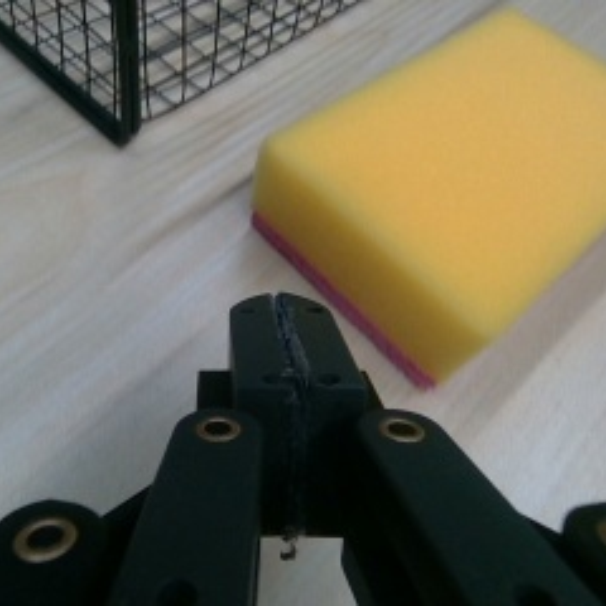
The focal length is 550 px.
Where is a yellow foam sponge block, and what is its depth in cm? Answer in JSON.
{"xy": [448, 183], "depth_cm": 13.4}
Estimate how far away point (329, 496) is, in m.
0.08
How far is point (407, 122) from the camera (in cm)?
14.4
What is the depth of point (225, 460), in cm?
6.3
